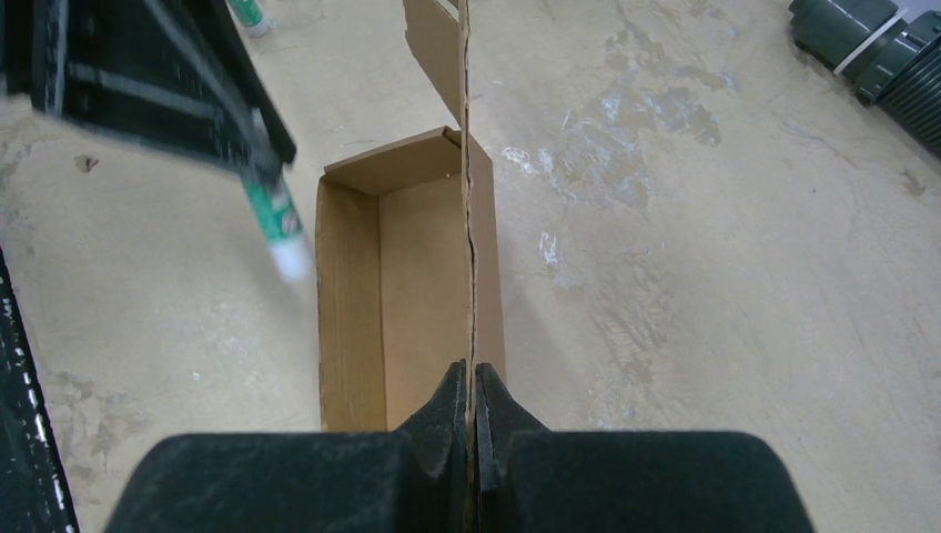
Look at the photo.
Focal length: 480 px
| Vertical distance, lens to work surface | 33.4 cm |
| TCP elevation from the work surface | 18.5 cm |
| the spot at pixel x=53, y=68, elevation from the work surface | 18.9 cm |
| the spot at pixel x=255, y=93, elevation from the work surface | 14.8 cm |
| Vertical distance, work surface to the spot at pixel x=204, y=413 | 0.0 cm |
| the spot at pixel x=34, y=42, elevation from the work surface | 19.4 cm |
